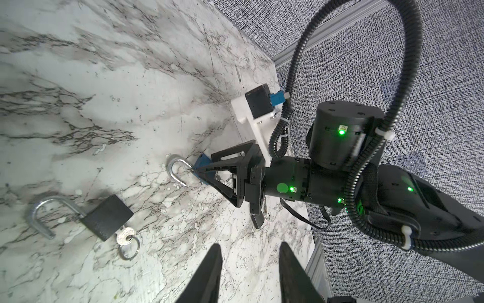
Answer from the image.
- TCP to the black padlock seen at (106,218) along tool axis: 6 cm
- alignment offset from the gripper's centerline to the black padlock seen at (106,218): Left by 14 cm, down by 4 cm
